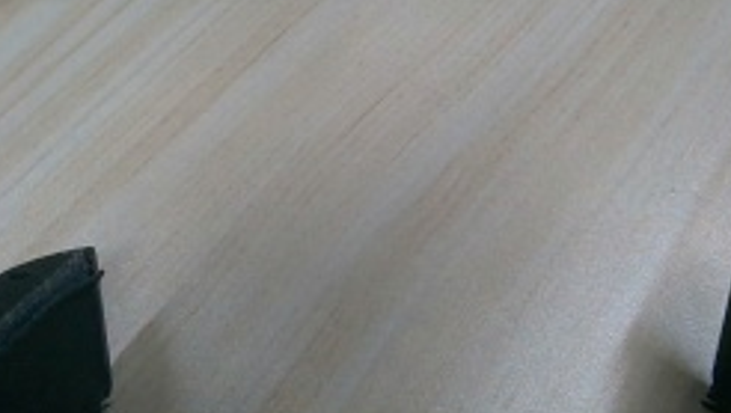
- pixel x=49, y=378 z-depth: 0.071 m
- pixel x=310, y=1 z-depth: 0.140 m
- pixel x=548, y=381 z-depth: 0.103 m
